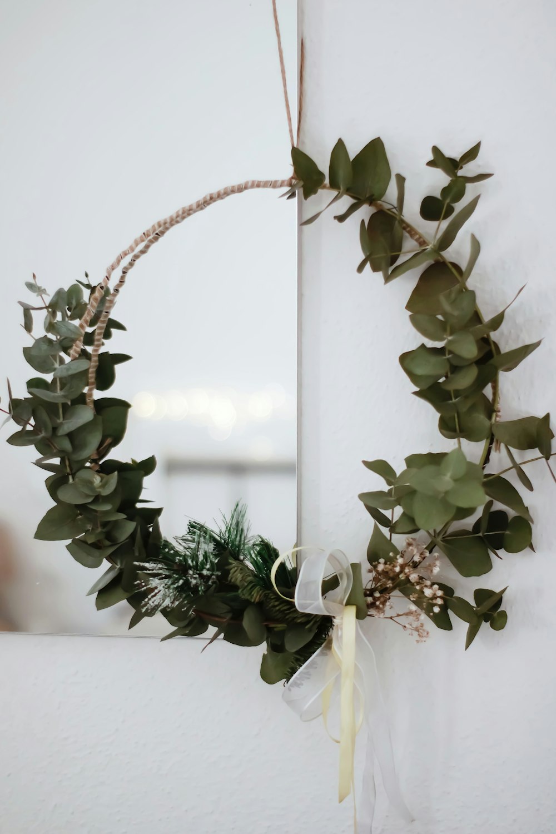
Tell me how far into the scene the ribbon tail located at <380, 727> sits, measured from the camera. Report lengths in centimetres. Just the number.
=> 49.1
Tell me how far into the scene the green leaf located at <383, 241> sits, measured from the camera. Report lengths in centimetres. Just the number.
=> 49.9
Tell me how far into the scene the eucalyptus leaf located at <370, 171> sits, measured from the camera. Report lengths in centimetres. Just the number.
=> 49.3
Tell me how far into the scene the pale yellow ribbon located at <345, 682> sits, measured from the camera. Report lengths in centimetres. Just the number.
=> 46.5
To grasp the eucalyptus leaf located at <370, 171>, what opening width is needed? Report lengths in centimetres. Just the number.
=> 2.6
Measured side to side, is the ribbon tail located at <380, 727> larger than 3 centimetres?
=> nope
